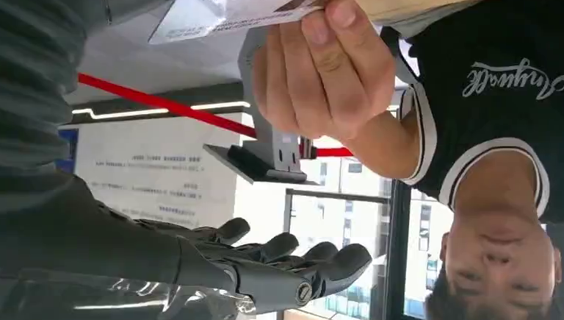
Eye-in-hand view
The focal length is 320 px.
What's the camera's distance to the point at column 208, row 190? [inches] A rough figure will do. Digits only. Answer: 143
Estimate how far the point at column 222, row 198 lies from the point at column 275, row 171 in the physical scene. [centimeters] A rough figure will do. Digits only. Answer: 238
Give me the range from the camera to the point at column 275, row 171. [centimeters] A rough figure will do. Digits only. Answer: 126
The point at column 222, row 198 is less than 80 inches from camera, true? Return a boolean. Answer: false
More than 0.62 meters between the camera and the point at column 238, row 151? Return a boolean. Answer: true
